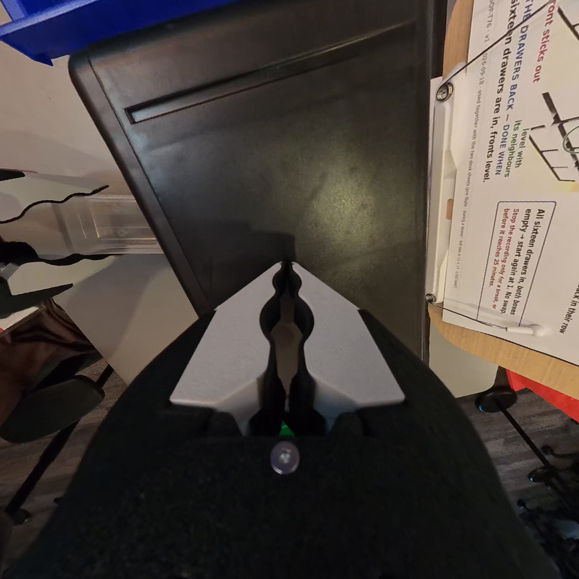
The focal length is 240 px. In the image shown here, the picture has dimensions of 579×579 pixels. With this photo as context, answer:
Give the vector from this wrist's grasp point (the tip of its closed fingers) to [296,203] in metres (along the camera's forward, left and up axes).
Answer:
(-0.016, -0.005, 0.033)

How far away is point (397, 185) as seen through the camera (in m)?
0.138

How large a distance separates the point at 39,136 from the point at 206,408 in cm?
40.6

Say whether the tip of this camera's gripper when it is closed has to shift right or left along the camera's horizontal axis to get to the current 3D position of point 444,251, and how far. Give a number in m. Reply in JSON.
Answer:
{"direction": "right", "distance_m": 0.162}

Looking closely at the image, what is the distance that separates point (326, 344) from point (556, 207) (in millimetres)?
221

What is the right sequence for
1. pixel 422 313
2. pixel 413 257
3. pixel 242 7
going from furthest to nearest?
pixel 422 313, pixel 413 257, pixel 242 7

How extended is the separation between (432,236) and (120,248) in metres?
0.330

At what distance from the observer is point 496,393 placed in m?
1.554

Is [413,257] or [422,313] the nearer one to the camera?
[413,257]

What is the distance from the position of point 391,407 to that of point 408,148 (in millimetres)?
131

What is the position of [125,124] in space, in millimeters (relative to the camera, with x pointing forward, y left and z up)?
(113, 76, 76)

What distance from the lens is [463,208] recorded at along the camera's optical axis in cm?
22.2

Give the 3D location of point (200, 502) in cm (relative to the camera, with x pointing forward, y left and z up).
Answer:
(4.3, 1.6, -3.8)

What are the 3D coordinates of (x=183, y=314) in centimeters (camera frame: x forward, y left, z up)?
(41.1, 18.0, -4.2)

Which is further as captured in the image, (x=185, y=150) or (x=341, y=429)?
(x=185, y=150)

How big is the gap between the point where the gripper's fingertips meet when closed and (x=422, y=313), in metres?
0.111

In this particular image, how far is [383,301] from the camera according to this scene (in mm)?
172

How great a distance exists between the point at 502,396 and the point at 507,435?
613 millimetres

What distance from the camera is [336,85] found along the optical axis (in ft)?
0.373

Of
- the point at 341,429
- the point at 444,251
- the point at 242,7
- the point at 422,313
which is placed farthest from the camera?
the point at 444,251

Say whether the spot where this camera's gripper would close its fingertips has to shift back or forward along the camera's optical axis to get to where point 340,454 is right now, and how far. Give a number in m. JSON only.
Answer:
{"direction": "back", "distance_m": 0.102}

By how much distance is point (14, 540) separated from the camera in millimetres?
1915

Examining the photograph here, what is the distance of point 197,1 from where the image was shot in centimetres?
21.4

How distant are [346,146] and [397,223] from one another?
54mm

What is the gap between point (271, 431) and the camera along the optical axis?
0.179 metres

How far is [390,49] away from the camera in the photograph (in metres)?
0.110

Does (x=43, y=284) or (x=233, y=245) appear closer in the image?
(x=233, y=245)
